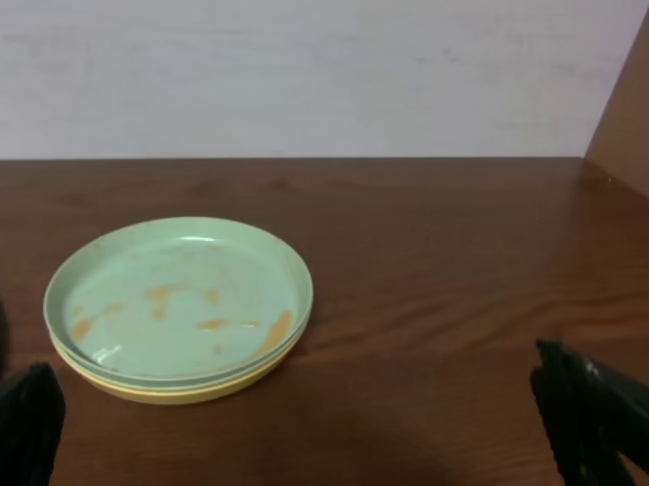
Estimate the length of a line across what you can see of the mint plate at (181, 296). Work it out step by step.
Actual size ~ 18.0 cm
Edges: (47, 315), (311, 289)
Apparent size = sqrt((311 - 47)**2 + (315 - 289)**2) = 265 px
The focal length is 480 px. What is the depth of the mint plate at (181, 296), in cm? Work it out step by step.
Depth = focal length * actual size / apparent size = 480 * 18.0 / 265 = 32.6 cm
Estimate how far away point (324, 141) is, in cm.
62.6
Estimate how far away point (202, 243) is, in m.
0.409
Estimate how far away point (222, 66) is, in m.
0.558
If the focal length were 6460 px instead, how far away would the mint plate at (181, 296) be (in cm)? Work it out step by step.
Depth = focal length * actual size / apparent size = 6460 * 18.0 / 265 = 438.8 cm
